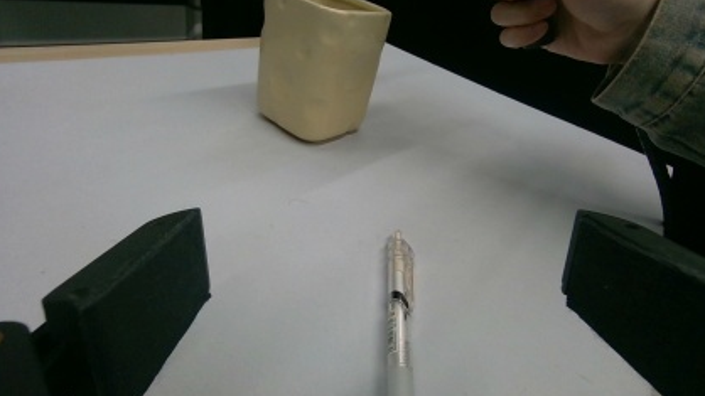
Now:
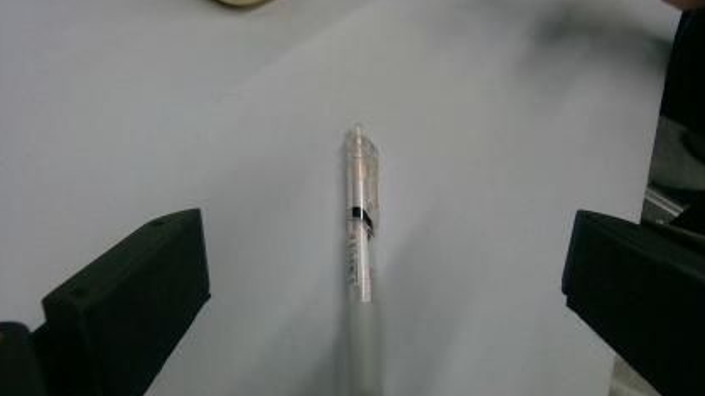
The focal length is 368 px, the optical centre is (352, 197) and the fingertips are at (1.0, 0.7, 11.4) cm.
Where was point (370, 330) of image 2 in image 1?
[406, 390]
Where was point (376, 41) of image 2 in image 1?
[415, 175]
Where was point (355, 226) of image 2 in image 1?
[394, 306]
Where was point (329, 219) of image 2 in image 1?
[371, 301]
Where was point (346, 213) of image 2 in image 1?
[386, 297]
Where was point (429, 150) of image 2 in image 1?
[457, 259]
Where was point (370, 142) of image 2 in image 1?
[408, 245]
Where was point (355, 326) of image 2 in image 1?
[392, 386]
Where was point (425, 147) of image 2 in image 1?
[454, 256]
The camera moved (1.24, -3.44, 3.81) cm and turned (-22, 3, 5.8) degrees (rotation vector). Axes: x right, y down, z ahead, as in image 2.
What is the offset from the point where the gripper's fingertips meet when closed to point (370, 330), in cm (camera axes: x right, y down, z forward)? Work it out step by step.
Same point in image 1: (406, 390)
Lens distortion: small
Corrected for the turn = (406, 390) rotated by (22, -3, -5.8) degrees = (392, 229)
Disparity in y = 229 - 330 = -101 px
Pixels from centre = 229 - 197 = 32 px
Depth = (focal length * move down - pixels from centre * move ahead) / disparity = (368 * (-3.44) - 32 * 3.81) / (-101) = (-1265.92 - 121.92) / (-101) = -1387.84 / (-101) = 13.7 cm
Right of the camera = (x - centre x) * depth / focal length = (370 - 352) * 13.7 / 368 = 0.7 cm
Down from the camera = (y - centre y) * depth / focal length = (330 - 197) * 13.7 / 368 = 5.0 cm
From the fingertips = (right, down, depth) - fingertips = (0.7, 5.0, 13.7) - (1.0, 0.7, 11.4) = (-0.3, 4.3, 2.3) cm
If I closed now, would that point be between the fingertips? no
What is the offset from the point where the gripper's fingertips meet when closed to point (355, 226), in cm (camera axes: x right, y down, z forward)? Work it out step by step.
Same point in image 1: (394, 306)
Lens distortion: small
Corrected for the turn = (394, 306) rotated by (22, -3, -5.8) degrees = (377, 158)
Disparity in y = 158 - 226 = -68 px
Pixels from centre = 158 - 197 = -39 px
Depth = (focal length * move down - pixels from centre * move ahead) / disparity = (368 * (-3.44) - (-39) * 3.81) / (-68) = (-1265.92 - (-148.59)) / (-68) = -1117.33 / (-68) = 16.4 cm
Right of the camera = (x - centre x) * depth / focal length = (355 - 352) * 16.4 / 368 = 0.1 cm
Down from the camera = (y - centre y) * depth / focal length = (226 - 197) * 16.4 / 368 = 1.3 cm
From the fingertips = (right, down, depth) - fingertips = (0.1, 1.3, 16.4) - (1.0, 0.7, 11.4) = (-0.9, 0.6, 5.0) cm
If I closed now, would that point be between the fingertips? no
